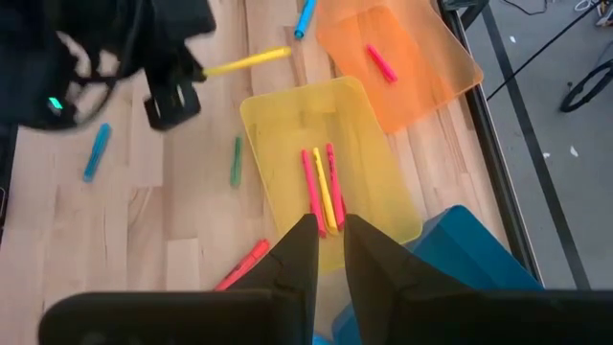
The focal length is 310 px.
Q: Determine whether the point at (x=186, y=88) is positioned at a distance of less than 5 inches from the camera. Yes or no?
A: no
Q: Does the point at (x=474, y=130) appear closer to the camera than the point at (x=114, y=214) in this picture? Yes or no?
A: no
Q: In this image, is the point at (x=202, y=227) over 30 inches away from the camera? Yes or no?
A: no
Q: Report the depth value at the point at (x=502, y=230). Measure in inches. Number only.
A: 19.9
